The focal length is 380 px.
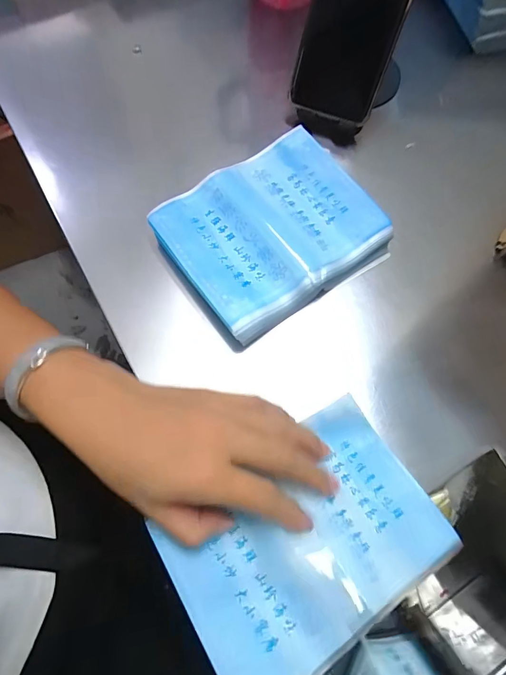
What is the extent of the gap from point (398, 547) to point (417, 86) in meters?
0.465

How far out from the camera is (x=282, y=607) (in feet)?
0.731

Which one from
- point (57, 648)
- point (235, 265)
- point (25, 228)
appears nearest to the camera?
point (235, 265)

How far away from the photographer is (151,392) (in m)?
0.238

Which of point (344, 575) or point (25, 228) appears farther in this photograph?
point (25, 228)

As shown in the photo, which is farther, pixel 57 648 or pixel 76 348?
pixel 57 648

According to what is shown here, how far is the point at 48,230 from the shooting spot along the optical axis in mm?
1052

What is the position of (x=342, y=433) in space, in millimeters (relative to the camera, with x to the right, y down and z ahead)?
(62, 67, 263)

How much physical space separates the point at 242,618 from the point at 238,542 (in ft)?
0.127

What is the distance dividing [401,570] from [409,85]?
470 mm

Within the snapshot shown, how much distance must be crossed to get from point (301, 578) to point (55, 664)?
0.342 meters

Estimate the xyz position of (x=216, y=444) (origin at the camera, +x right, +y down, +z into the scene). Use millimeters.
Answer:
(-21, 60, 214)

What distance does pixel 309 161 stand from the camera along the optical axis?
322mm

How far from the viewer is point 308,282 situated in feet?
0.915

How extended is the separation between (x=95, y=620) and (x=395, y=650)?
1.012ft

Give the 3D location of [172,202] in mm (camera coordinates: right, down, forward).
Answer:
(-65, -110, 309)

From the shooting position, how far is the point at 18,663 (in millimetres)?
268

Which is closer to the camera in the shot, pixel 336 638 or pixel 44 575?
pixel 336 638

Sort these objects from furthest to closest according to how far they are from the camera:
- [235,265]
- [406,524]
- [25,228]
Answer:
[25,228]
[235,265]
[406,524]

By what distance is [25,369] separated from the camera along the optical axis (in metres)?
0.231

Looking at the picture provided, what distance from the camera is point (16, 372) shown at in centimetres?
23.2

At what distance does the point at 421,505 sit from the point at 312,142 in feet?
0.973

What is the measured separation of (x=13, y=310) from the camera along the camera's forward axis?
0.860 feet
